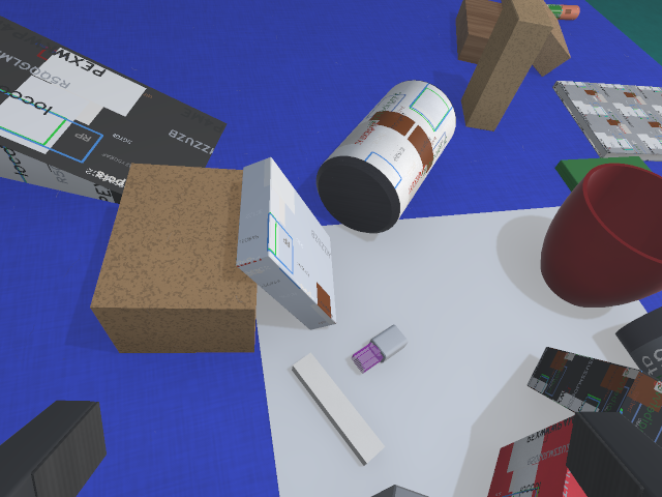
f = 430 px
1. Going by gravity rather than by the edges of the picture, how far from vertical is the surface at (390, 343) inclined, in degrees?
Approximately 88 degrees
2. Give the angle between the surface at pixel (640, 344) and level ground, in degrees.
Approximately 90 degrees
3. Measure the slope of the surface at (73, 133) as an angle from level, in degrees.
Approximately 17 degrees
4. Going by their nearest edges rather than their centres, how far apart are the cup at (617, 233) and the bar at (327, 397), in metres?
Approximately 0.168m
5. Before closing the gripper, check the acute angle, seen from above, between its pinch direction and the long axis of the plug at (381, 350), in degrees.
Approximately 37 degrees
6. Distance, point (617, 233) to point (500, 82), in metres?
Approximately 0.163m
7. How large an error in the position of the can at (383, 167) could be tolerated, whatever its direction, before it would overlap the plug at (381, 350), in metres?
Approximately 0.069m
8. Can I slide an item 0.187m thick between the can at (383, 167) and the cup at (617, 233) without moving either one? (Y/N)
N
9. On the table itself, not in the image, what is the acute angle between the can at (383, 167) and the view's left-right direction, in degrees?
Approximately 60 degrees
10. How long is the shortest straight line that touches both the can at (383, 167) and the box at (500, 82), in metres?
Approximately 0.065m
